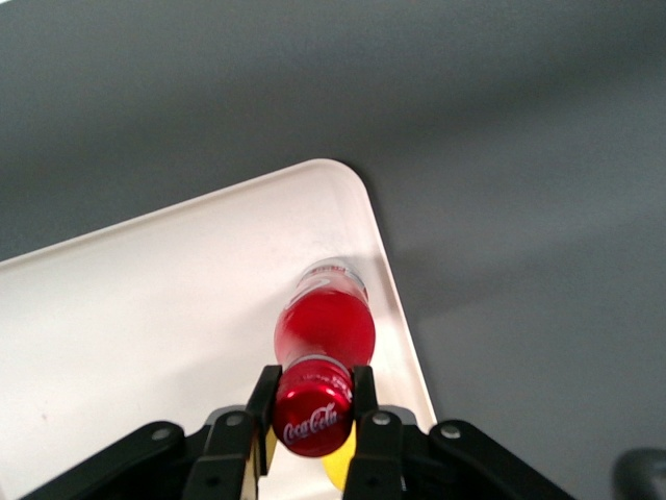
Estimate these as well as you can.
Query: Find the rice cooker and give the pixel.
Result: I don't see a rice cooker.
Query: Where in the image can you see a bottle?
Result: [322, 334]
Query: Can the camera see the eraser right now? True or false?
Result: false
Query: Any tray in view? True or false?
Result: true
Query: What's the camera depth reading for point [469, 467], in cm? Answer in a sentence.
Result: Point [469, 467] lies at roughly 8.9 centimetres from the camera.
